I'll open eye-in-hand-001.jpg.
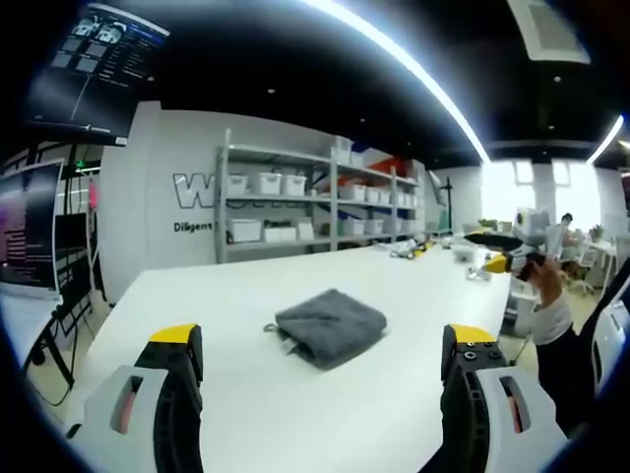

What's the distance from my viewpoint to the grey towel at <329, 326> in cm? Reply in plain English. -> I'd estimate 37.0 centimetres.
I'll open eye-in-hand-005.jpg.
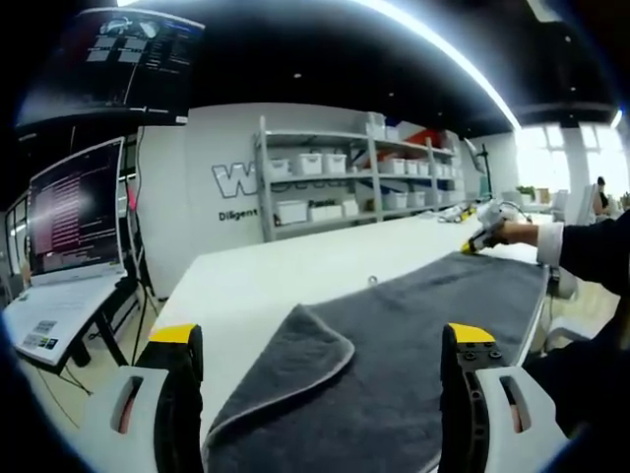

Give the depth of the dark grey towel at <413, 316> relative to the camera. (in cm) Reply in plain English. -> 29.3 centimetres or so.
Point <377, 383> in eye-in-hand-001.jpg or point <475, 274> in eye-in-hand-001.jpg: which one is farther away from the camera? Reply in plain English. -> It would be point <475, 274> in eye-in-hand-001.jpg.
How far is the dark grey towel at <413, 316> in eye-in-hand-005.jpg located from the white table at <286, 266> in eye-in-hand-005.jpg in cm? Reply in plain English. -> ~45.7 centimetres
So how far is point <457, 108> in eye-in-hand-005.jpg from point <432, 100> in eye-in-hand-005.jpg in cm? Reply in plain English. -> Approximately 87.5 centimetres.
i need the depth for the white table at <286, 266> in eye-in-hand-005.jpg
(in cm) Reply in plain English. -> The white table at <286, 266> in eye-in-hand-005.jpg sits about 66.8 centimetres away.
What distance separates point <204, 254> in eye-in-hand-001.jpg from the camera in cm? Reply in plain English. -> I'd say 250.1 centimetres.
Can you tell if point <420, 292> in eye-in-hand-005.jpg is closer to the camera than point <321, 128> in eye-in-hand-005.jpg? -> Yes
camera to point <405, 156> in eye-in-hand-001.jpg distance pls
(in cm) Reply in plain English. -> Somewhere near 505.3 centimetres.
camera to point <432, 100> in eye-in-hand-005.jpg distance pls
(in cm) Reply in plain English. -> Somewhere near 301.0 centimetres.
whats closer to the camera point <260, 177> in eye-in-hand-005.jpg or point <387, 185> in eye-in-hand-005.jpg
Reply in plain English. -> It looks like point <260, 177> in eye-in-hand-005.jpg is nearer.
